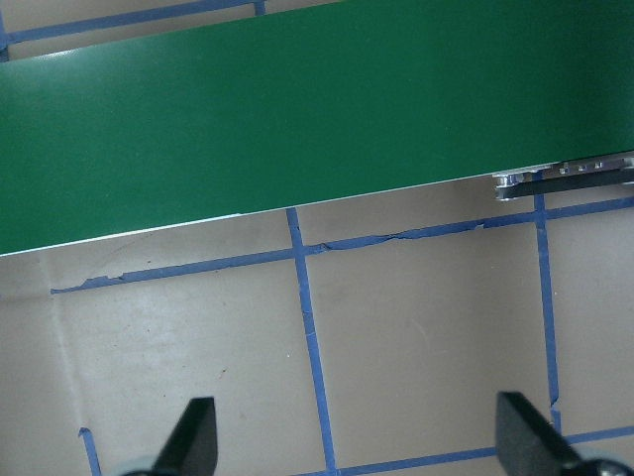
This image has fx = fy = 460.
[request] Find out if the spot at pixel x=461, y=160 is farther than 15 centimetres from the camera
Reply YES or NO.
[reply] YES.
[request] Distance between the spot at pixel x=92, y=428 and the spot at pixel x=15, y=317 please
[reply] The distance from the spot at pixel x=92, y=428 to the spot at pixel x=15, y=317 is 13.9 centimetres.
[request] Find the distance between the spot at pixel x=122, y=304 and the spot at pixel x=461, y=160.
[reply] The straight-line distance between the spot at pixel x=122, y=304 and the spot at pixel x=461, y=160 is 34.7 centimetres.
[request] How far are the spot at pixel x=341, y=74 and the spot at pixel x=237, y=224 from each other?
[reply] distance from the spot at pixel x=341, y=74 to the spot at pixel x=237, y=224 is roughly 17.3 centimetres
